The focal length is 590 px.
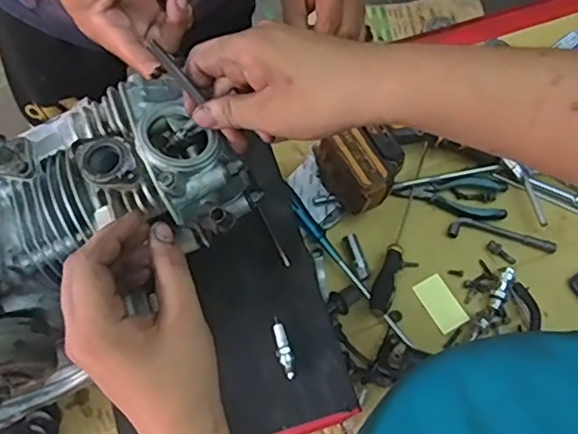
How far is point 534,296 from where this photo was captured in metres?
0.792

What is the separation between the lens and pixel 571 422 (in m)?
0.275

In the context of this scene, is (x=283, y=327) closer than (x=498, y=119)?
No

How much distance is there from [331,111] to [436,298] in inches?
18.83

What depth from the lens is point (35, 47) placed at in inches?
34.95

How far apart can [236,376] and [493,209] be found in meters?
0.452

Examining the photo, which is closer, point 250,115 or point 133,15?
point 250,115

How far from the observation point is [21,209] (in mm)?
441

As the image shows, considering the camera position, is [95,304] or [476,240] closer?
[95,304]

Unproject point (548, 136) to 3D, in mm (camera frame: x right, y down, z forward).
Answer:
(160, -50, 360)

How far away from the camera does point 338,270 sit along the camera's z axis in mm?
779

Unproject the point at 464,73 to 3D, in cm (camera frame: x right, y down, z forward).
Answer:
(10.6, -8.7, 35.5)

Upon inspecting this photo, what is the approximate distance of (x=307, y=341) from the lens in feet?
1.938

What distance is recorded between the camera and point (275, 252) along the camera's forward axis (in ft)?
2.092

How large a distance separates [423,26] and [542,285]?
122.7cm

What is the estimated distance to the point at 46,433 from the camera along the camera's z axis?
66.2 cm

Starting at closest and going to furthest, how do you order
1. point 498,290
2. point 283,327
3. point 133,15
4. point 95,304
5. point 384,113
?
1. point 95,304
2. point 384,113
3. point 133,15
4. point 283,327
5. point 498,290

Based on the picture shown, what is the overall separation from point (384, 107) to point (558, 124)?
0.105 meters

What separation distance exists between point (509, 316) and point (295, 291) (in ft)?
1.047

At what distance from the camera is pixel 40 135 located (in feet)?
1.492

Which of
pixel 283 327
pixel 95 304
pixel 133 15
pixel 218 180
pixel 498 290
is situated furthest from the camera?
pixel 498 290

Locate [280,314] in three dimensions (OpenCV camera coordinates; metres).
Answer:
(-0.009, 0.101, 0.611)

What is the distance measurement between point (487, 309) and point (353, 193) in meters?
0.231
